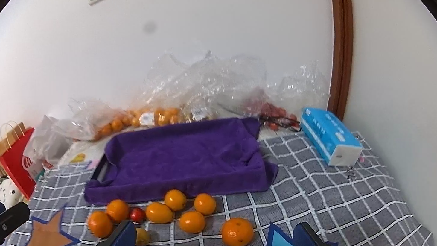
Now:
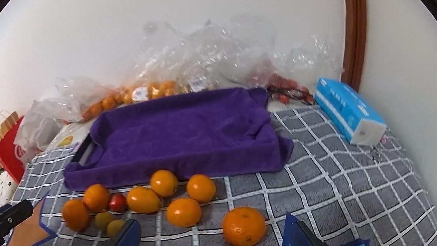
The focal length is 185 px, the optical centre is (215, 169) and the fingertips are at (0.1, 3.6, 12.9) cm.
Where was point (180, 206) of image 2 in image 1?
[189, 217]
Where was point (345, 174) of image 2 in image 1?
[319, 192]
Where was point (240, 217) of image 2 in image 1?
[235, 225]
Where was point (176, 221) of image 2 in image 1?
[185, 229]
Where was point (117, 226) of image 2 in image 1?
[138, 233]
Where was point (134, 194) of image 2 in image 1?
[152, 209]
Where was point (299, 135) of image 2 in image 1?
[284, 159]
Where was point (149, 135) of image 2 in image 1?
[159, 159]
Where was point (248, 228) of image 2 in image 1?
[240, 233]
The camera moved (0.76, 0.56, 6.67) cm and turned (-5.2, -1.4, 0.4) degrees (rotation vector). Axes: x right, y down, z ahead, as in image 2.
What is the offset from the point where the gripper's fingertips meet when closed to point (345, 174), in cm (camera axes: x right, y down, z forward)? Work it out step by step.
Match in image 1: (319, 192)
Lens distortion: too large to triangulate
Depth by eye: about 20.5 cm
Right of the camera: about 17.6 cm
Down from the camera: about 0.7 cm
From the fingertips = (right, down, depth) - fingertips = (17.6, 0.7, 20.5) - (0.1, 3.6, 12.9) = (17.5, -2.9, 7.6) cm
Between the fingers? no
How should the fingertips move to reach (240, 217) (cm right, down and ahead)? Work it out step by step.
Match in image 1: (235, 225)
Lens distortion: too large to triangulate
Depth by eye: about 16.6 cm
Right of the camera: about 2.4 cm
Down from the camera: about 4.4 cm
From the fingertips = (right, down, depth) - fingertips = (2.4, 4.4, 16.6) - (0.1, 3.6, 12.9) = (2.3, 0.8, 3.7) cm
Between the fingers? no
